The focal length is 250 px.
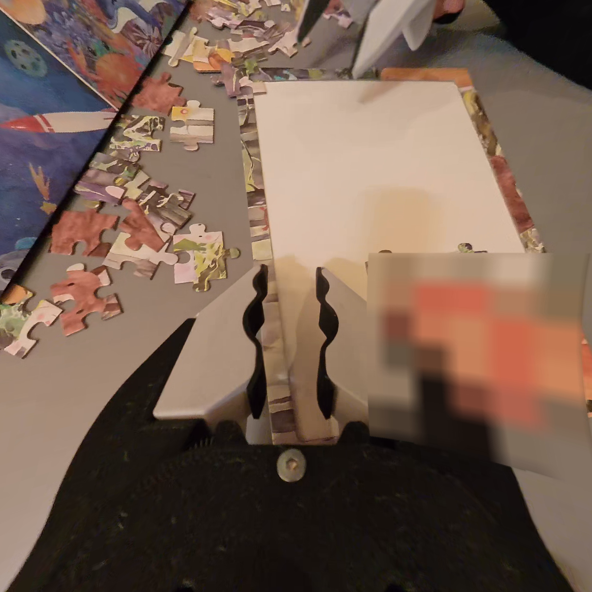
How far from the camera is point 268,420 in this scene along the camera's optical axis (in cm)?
14.0

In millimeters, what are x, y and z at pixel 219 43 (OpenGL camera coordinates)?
(-66, 218, -214)

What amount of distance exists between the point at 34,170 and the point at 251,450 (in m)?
0.205

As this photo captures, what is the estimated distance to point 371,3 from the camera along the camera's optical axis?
0.198 metres

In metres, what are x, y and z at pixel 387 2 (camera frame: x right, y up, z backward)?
(0.054, 0.174, -0.147)

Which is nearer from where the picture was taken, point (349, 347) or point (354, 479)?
point (354, 479)

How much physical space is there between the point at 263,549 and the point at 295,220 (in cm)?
16.6

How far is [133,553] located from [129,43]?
0.945ft

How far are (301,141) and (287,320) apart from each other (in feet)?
0.469

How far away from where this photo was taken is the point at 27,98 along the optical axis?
0.145 meters

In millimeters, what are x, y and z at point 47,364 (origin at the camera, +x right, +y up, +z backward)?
(-138, -38, -138)

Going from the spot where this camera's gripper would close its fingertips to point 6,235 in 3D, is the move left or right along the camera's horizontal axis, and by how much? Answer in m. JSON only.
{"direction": "left", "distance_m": 0.163}

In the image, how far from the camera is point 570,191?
207 mm

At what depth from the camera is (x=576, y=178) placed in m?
0.212

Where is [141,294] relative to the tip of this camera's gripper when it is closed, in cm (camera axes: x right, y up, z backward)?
(-9.6, -1.3, -0.1)

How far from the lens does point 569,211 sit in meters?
0.201

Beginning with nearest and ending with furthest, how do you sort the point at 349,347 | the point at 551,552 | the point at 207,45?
the point at 349,347 < the point at 551,552 < the point at 207,45

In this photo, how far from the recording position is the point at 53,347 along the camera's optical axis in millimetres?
141

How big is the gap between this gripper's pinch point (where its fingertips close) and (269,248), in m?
0.030

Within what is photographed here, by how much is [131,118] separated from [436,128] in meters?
0.245

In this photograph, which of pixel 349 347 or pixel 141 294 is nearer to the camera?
pixel 349 347

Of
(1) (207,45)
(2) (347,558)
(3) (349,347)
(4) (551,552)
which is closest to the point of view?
(2) (347,558)

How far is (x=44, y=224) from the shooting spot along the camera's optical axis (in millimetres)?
152

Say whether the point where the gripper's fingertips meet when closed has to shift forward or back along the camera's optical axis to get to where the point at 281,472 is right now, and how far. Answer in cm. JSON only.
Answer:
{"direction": "back", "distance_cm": 10.3}

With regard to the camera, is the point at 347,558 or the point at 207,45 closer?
the point at 347,558

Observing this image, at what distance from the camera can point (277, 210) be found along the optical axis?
178mm

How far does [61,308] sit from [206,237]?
0.093 m
